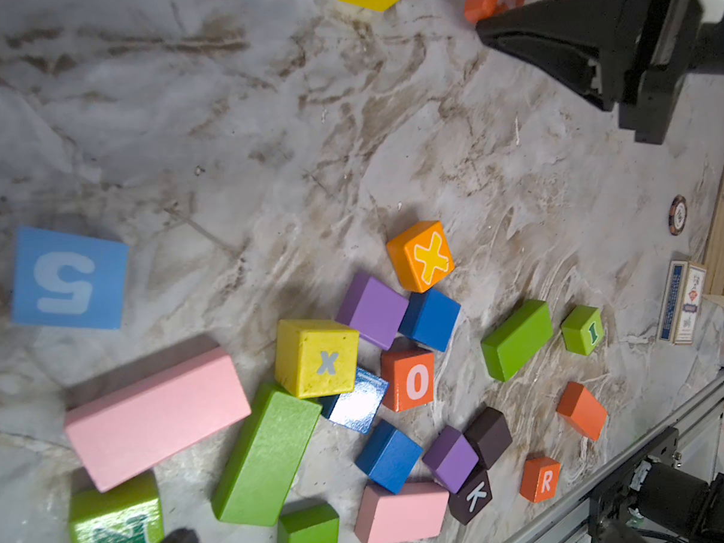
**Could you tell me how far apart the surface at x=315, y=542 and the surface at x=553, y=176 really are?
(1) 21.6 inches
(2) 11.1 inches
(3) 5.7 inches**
2

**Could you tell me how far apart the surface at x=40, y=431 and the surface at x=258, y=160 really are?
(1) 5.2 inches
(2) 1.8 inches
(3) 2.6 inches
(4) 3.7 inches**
1

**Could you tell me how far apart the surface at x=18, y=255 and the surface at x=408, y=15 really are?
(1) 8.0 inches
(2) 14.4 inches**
1

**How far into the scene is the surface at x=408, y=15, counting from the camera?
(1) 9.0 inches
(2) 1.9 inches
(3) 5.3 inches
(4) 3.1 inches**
1

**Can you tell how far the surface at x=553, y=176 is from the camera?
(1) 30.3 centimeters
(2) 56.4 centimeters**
1

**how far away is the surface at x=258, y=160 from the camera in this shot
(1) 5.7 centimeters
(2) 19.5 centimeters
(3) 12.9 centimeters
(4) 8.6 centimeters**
2

